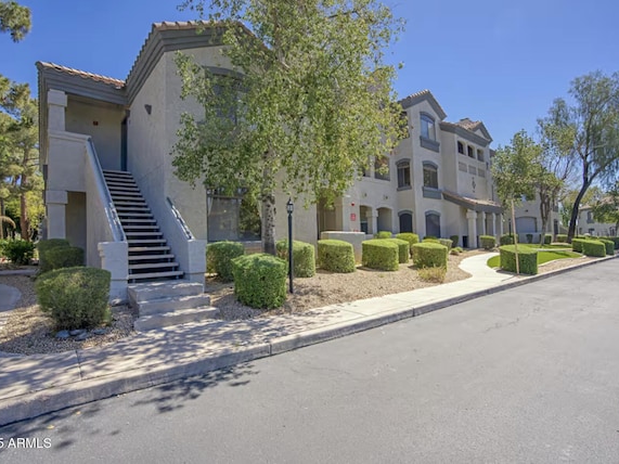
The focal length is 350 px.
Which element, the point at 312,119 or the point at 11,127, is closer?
the point at 312,119

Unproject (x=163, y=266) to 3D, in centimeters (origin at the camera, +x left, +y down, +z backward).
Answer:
(366, 86, -894)

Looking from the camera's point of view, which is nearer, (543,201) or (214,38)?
(214,38)

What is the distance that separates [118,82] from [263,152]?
9243mm

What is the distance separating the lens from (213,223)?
11354 millimetres

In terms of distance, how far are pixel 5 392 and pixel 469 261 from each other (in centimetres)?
1786

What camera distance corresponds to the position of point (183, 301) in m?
7.00

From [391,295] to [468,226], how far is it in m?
20.7

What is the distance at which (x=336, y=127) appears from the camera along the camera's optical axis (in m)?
7.99

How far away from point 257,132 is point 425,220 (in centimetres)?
1948

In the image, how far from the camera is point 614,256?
2198cm

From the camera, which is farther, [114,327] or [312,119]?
[312,119]

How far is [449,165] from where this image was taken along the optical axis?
27282mm

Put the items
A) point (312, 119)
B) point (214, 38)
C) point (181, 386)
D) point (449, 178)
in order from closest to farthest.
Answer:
point (181, 386), point (312, 119), point (214, 38), point (449, 178)

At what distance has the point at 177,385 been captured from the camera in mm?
4299

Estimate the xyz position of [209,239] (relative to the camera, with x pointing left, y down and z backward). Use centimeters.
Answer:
(314, 22, -1124)

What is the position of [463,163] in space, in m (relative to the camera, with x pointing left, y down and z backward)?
(-12.52, -5.59, -28.31)

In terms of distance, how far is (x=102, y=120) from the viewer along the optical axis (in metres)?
15.1

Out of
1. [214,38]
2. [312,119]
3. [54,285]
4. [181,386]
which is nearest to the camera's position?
[181,386]

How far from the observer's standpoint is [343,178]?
8.67 metres

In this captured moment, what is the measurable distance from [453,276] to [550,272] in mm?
4550

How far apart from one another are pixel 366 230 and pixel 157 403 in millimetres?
19662

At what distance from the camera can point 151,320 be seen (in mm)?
6332
